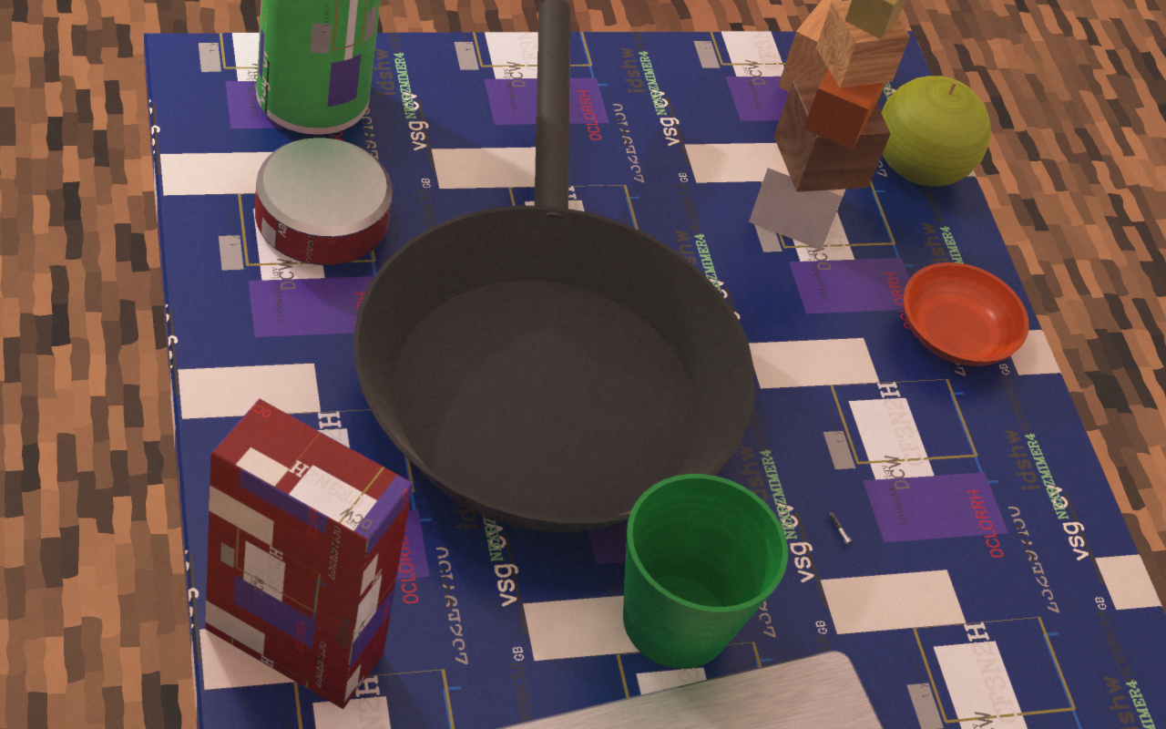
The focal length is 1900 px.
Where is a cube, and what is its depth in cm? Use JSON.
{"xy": [824, 155], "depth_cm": 121.1}
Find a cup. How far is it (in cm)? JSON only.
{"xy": [700, 564], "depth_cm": 108.1}
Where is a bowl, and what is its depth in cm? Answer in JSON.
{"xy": [965, 313], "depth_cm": 125.9}
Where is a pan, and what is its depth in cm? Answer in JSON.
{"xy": [551, 348], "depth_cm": 118.0}
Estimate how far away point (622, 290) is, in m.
1.210
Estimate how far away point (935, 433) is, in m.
1.195
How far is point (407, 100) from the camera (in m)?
1.302
